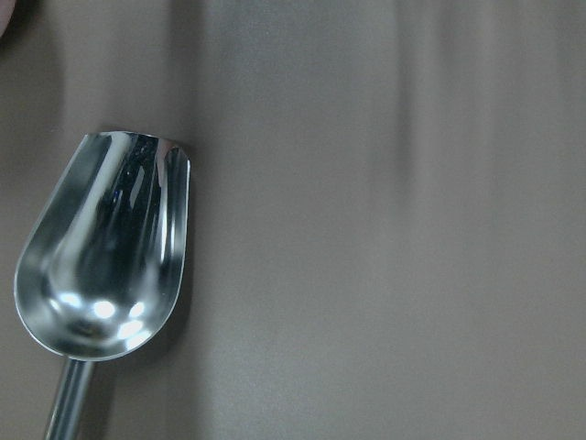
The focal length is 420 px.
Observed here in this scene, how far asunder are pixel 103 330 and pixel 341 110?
0.216 meters

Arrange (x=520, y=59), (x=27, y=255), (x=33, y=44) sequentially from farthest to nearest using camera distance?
1. (x=520, y=59)
2. (x=33, y=44)
3. (x=27, y=255)

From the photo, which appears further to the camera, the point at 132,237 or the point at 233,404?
the point at 233,404

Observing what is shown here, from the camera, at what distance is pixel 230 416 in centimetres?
30.4

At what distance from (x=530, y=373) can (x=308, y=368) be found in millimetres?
169

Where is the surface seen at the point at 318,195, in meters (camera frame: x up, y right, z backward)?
(0.017, 0.017, -0.306)

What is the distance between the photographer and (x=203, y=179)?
0.300 meters

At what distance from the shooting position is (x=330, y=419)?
0.309 m

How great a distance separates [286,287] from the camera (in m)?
0.306

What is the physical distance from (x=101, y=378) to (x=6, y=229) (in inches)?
4.82

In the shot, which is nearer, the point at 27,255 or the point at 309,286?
the point at 27,255

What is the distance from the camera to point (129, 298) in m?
0.268

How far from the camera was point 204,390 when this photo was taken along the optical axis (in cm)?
30.3

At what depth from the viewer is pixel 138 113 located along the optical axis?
29.6 cm

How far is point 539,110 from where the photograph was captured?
12.40 inches

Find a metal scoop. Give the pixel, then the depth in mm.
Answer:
(102, 258), 266 mm

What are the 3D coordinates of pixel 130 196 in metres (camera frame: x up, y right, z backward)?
(0.014, -0.106, -0.274)

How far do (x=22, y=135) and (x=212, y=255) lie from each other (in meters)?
0.155
